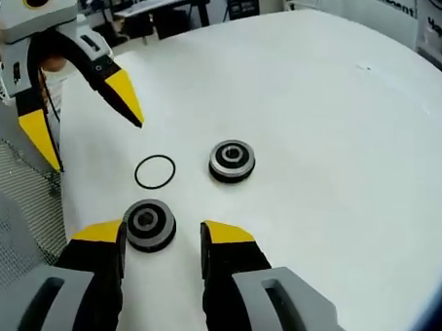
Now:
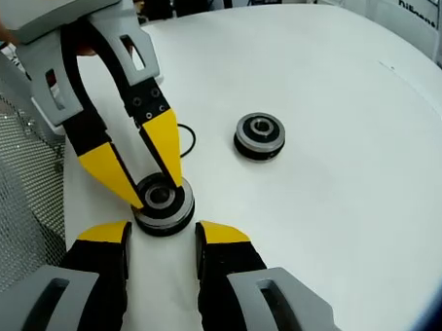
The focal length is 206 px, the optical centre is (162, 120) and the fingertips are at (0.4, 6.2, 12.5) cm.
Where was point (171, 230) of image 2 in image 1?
[155, 248]
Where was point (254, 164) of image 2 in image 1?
[229, 186]
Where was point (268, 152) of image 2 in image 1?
[240, 176]
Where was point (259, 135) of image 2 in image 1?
[230, 162]
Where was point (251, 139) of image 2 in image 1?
[223, 167]
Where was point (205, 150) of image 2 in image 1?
[184, 176]
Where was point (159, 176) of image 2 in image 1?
[144, 203]
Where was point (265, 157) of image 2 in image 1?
[238, 179]
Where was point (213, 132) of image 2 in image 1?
[190, 160]
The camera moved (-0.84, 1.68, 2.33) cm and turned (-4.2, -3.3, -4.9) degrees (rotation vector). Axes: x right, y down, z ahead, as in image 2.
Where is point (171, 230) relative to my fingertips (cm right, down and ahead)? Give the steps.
In image 1: (155, 248)
Lens distortion: too large to triangulate
Estimated depth ≈ 11.7 cm
Right of the camera ≈ 0.5 cm
Down from the camera ≈ 6.9 cm
From the fingertips = (right, down, depth) − fingertips = (0.5, 6.9, 11.7) − (0.4, 6.2, 12.5) = (0.1, 0.7, -0.8) cm
Between the fingers? yes
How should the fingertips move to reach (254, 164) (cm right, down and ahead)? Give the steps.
In image 1: (229, 186)
Lens distortion: too large to triangulate
Estimated depth ≈ 15.0 cm
Right of the camera ≈ 7.3 cm
Down from the camera ≈ 3.4 cm
From the fingertips = (right, down, depth) − fingertips = (7.3, 3.4, 15.0) − (0.4, 6.2, 12.5) = (6.9, -2.8, 2.5) cm
Between the fingers? no
